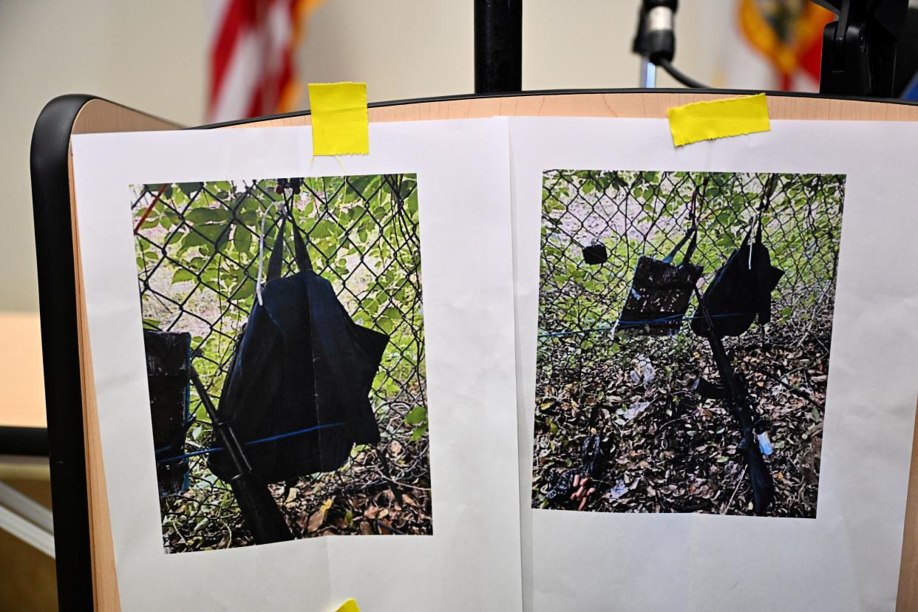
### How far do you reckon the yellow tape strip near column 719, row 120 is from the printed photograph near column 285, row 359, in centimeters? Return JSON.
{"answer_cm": 24.5}

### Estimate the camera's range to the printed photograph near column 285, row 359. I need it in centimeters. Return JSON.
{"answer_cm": 39.0}

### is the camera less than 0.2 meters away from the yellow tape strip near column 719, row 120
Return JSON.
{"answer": false}

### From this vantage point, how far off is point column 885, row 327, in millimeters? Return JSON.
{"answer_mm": 393}

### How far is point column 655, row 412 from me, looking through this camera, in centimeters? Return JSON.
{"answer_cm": 40.1}

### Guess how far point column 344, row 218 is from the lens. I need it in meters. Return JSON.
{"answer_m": 0.385}

